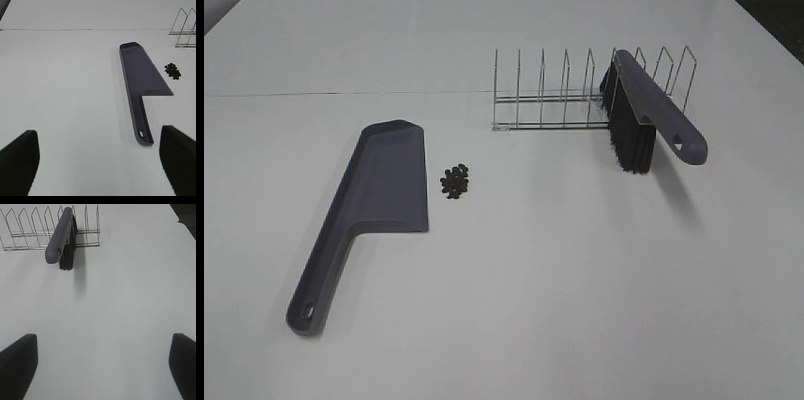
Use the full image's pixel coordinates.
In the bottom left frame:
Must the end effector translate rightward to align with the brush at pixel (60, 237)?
no
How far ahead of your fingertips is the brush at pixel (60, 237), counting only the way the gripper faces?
approximately 0.36 m
